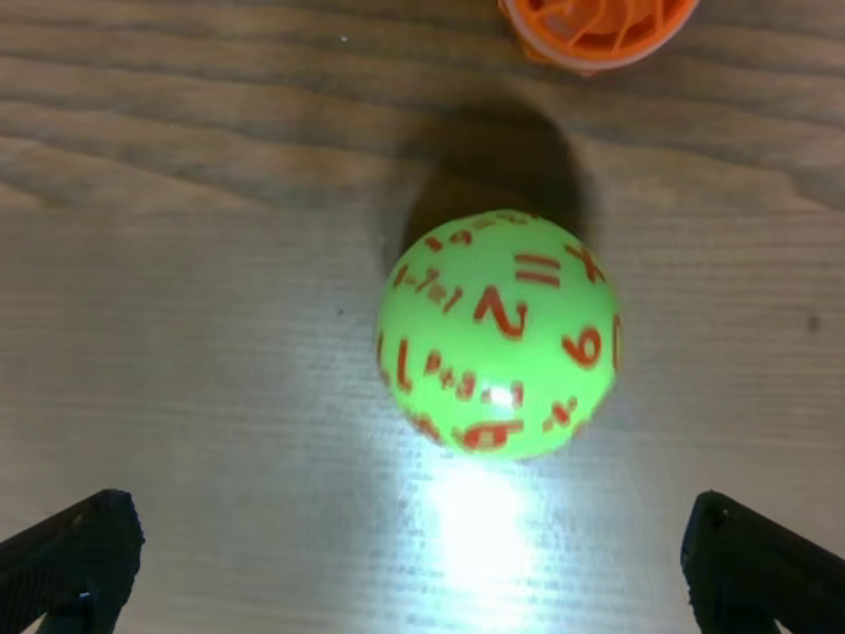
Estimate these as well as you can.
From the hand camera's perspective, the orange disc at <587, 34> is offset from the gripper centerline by seventy-three millimetres up.
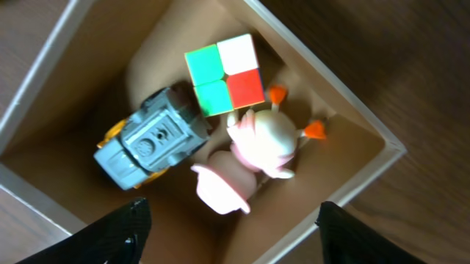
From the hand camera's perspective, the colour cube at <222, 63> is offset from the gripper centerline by forty-four millimetres up.
